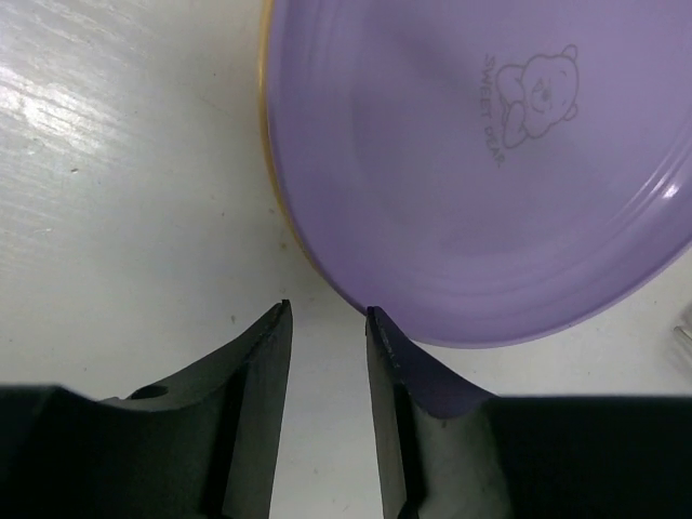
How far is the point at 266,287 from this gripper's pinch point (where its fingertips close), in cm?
3.7

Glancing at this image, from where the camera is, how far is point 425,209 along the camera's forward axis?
0.165m

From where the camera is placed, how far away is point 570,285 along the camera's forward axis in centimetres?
19.5

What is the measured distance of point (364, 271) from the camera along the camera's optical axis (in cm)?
16.4

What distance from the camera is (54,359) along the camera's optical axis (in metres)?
0.161

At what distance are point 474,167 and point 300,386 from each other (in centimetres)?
13.0

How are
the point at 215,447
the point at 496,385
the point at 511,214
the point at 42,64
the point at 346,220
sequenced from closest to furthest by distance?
the point at 215,447 < the point at 42,64 < the point at 346,220 < the point at 511,214 < the point at 496,385

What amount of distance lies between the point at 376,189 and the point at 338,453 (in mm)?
167

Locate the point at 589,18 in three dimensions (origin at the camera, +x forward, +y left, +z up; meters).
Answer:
(0.147, -0.086, 0.085)

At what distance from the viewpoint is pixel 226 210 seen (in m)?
0.152

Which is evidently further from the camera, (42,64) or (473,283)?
(473,283)

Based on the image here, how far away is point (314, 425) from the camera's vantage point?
0.744ft

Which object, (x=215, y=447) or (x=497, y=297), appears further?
(x=497, y=297)

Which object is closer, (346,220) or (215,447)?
(215,447)

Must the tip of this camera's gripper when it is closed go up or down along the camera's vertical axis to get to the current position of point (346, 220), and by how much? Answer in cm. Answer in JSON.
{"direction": "up", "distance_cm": 3.3}

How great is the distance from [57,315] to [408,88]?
0.148 m

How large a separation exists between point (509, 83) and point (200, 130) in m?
0.109

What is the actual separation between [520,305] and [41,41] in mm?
198

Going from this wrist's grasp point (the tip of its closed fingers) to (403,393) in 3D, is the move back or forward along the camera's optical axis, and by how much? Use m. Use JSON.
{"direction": "back", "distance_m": 0.076}

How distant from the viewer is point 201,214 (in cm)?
15.0

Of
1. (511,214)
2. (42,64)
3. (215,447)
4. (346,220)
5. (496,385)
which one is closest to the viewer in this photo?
(215,447)

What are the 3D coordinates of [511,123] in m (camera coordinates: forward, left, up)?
(0.160, -0.064, 0.053)

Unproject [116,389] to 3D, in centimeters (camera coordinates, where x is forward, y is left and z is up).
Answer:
(17.6, 9.6, -5.4)

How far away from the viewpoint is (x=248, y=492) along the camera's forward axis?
3.46 inches

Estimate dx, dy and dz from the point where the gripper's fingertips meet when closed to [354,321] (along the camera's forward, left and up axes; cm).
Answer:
(4.9, -1.0, -1.0)

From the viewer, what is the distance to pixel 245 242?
0.529ft

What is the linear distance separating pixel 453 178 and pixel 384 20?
2.44 inches
